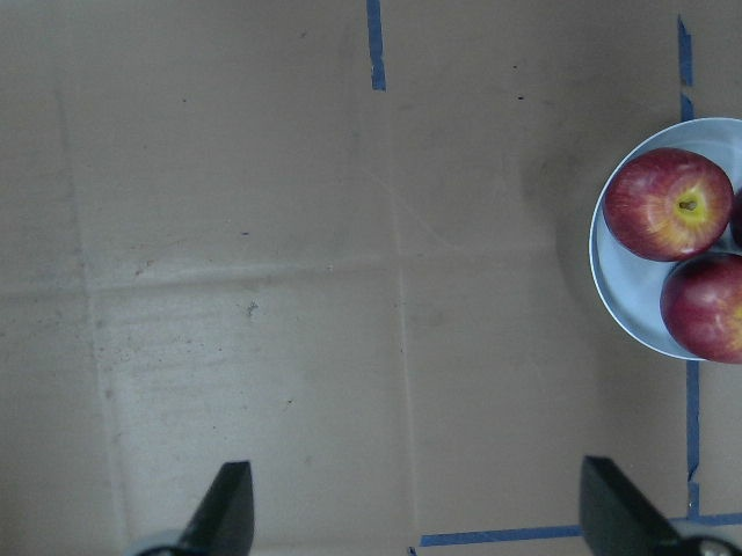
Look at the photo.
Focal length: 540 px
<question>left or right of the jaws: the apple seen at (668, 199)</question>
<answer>right</answer>
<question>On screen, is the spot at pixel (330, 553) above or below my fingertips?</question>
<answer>below</answer>
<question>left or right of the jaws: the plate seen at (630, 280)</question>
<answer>right</answer>
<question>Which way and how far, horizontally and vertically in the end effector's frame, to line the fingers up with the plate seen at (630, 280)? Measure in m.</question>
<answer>right by 0.185 m, then up by 0.027 m</answer>
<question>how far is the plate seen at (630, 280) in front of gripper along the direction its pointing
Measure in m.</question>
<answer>0.261 m</answer>
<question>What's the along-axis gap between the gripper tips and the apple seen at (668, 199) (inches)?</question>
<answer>7.9 in</answer>
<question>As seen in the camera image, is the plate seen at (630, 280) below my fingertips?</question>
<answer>no</answer>
